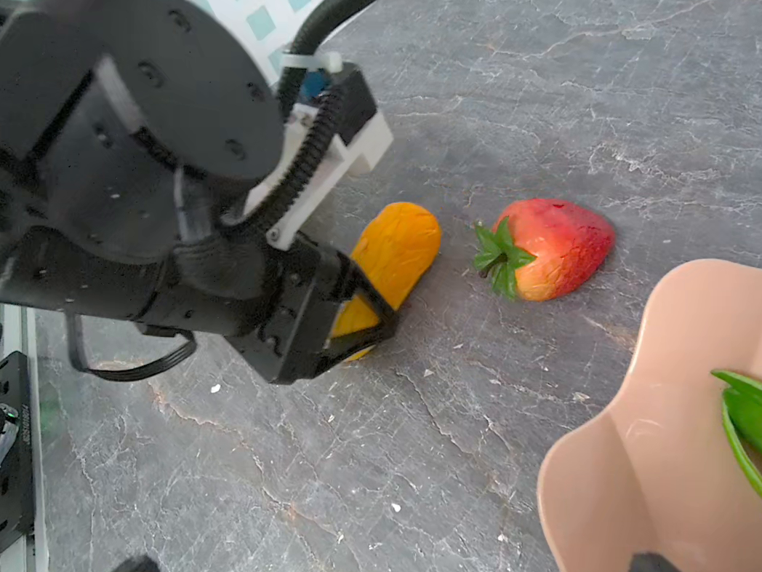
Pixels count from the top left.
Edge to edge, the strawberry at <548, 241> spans 7 cm.
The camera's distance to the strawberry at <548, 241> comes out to 27 cm.
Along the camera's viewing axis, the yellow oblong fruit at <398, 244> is 32 cm out.
